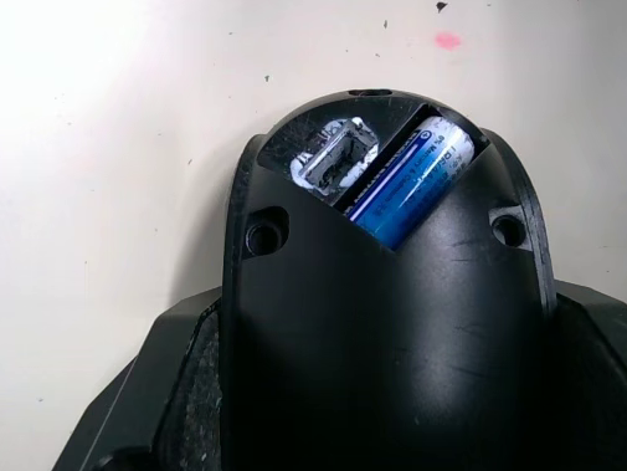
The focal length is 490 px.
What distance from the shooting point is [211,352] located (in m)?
0.078

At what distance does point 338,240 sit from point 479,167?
2.9cm

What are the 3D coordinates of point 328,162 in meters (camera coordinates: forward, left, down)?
(0.088, -0.003, -0.013)

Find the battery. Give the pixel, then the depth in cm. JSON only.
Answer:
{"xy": [410, 178], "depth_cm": 8.4}

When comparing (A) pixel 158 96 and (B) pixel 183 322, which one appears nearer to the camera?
(B) pixel 183 322

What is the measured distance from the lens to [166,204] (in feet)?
0.372

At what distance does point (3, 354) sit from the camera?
0.351ft

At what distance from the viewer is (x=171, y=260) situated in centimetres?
11.0

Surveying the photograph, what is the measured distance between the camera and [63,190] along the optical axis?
0.382 ft

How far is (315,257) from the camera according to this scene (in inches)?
3.21

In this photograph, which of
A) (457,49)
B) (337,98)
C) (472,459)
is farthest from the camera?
(457,49)

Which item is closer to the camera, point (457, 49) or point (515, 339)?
point (515, 339)

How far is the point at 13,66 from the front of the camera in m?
0.127

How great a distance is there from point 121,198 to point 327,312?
2.46 inches

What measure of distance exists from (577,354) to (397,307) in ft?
0.092

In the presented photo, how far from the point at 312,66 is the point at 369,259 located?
0.204 feet

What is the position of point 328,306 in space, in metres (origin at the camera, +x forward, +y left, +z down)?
(0.079, -0.003, 0.011)

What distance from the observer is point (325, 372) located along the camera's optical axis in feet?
0.250
